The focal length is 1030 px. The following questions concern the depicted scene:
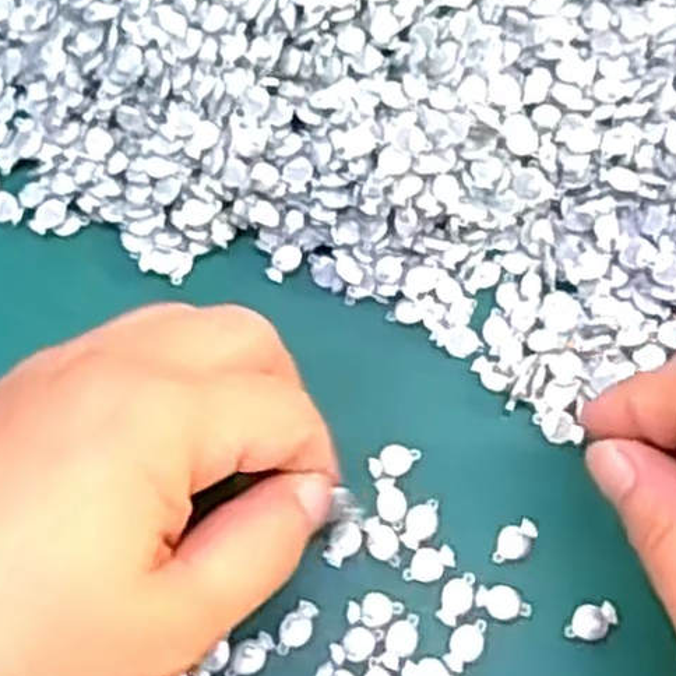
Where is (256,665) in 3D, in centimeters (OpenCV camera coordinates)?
(-2.1, 8.4, 26.9)

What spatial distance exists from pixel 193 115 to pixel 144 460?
0.131 meters

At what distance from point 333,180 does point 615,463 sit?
0.118 m

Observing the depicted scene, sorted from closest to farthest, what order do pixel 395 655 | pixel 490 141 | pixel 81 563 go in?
pixel 81 563, pixel 395 655, pixel 490 141

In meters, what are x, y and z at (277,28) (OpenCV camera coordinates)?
(-0.018, -0.091, 0.299)

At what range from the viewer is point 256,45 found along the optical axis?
298mm

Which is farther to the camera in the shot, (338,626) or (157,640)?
(338,626)

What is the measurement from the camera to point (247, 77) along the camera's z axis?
0.299 m

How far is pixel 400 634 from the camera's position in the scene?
272 millimetres

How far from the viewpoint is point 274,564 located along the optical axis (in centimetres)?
23.4

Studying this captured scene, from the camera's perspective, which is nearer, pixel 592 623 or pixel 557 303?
pixel 592 623

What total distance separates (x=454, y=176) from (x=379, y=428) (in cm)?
7.5

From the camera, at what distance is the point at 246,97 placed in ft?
0.980

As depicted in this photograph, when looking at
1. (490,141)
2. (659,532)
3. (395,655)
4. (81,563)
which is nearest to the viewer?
(81,563)

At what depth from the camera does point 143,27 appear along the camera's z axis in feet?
0.992

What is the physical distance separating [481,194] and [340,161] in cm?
4.2

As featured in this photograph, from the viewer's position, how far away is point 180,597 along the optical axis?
214 millimetres

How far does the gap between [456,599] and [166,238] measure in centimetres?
13.2

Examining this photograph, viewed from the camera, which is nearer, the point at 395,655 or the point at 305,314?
the point at 395,655

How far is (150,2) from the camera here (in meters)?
0.305

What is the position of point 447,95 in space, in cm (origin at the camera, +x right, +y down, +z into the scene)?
(3.2, -7.1, 29.7)

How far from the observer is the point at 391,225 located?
299 mm

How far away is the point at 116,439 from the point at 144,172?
0.389 ft
